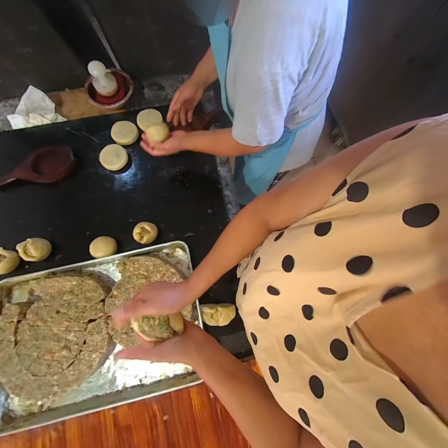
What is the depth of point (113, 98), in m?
0.748
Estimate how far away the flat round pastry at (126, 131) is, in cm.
72.8
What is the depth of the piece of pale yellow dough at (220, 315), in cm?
58.5
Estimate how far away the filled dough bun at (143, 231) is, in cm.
64.1
